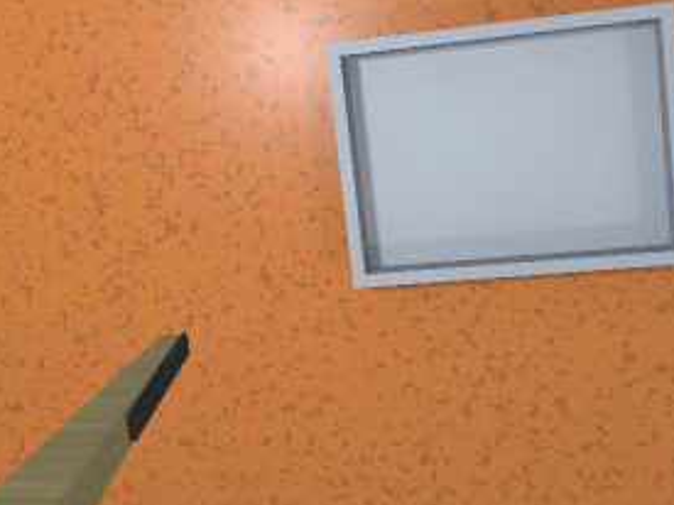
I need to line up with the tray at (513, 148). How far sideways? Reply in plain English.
Probably 5.0 cm right.
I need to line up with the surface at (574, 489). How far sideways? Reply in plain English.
Probably 9.0 cm right.
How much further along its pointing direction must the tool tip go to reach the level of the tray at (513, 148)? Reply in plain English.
27.3 cm or so.
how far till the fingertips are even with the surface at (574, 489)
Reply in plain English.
23.4 cm along the approach axis.
